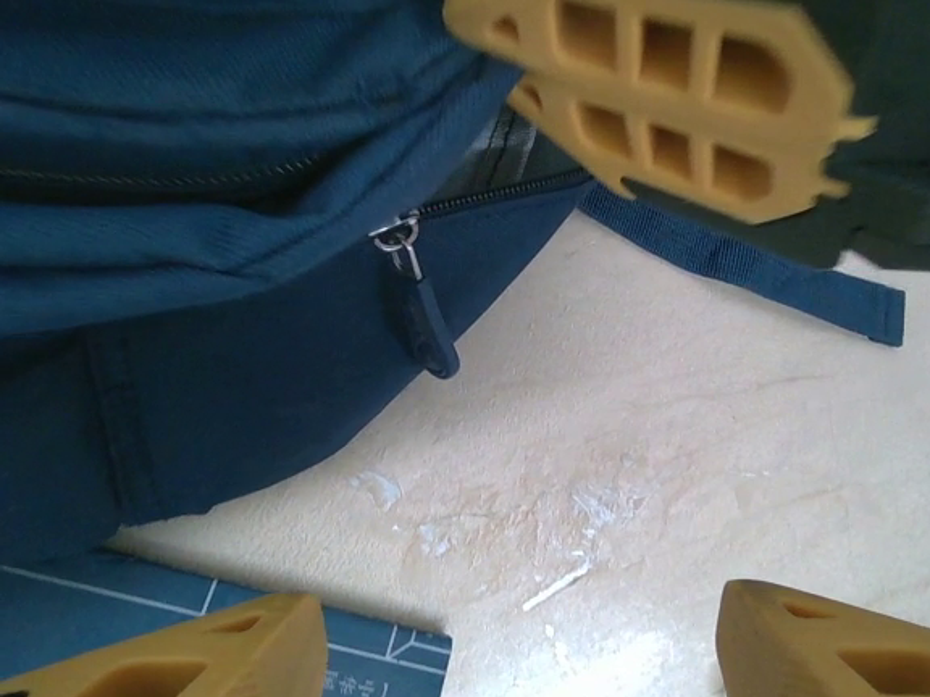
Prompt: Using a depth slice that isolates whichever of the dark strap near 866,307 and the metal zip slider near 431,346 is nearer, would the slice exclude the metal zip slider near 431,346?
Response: no

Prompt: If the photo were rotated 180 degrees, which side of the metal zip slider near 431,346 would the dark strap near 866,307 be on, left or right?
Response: left

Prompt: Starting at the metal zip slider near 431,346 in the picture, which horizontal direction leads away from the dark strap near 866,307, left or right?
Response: left

